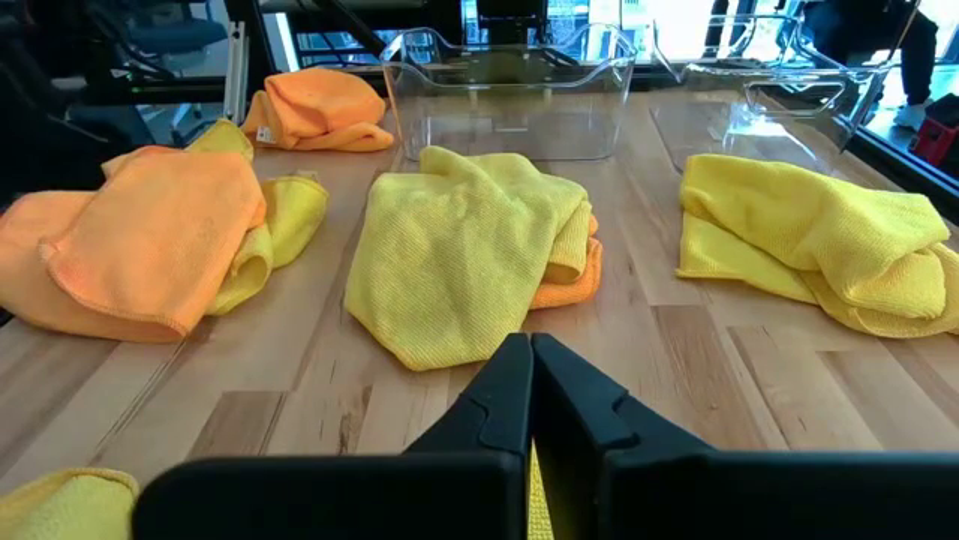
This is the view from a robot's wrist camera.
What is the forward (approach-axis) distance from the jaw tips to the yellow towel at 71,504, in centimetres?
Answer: 6.0 centimetres.
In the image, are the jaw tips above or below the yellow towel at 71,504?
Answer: Above.
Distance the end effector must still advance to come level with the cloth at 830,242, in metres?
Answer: 0.202 metres.
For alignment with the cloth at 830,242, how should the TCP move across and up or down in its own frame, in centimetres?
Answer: 20.8 centimetres to the right and 3.6 centimetres down.
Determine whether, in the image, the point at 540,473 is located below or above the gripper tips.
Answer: Below.
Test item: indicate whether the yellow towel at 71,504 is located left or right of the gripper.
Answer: Left.
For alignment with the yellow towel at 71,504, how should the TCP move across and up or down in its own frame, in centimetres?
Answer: 18.8 centimetres to the left and 10.8 centimetres down.
